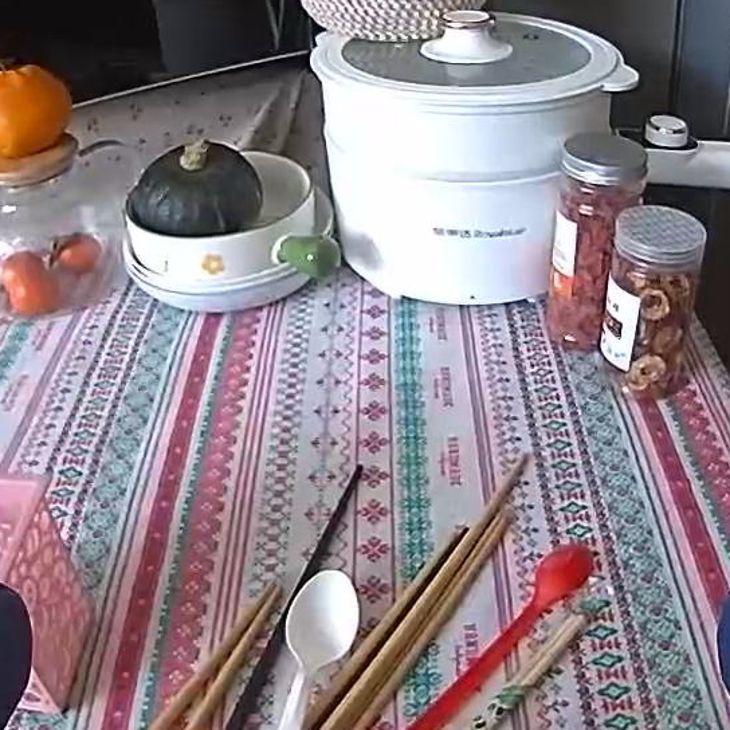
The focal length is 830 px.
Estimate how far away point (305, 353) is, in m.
0.587
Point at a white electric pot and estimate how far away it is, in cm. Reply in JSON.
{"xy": [451, 129], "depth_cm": 52.2}
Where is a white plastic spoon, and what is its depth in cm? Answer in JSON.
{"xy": [324, 613], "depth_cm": 39.7}
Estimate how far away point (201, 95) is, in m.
0.796
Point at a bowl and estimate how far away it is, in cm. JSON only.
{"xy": [183, 262], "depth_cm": 58.9}
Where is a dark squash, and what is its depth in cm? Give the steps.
Location: (197, 189)
Opposite edges: (134, 187), (262, 187)
Size in the image = 262 - 134 = 128 px
Physical size ~ 9.9 cm
Depth = focal length * physical size / size in the image = 830 * 9.9 / 128 = 64.2 cm
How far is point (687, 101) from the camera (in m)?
0.702
